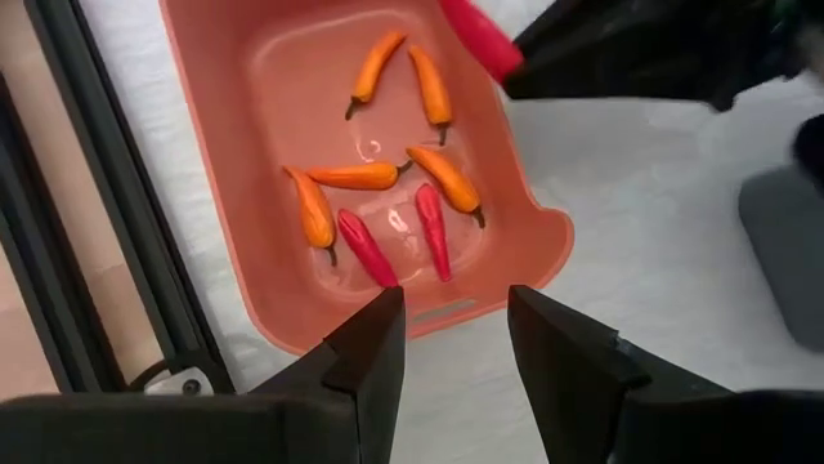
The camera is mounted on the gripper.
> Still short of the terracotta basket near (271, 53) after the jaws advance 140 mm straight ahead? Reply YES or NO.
YES
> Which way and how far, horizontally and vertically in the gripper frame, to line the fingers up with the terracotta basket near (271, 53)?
Left: 10.0 cm, then up: 7.4 cm
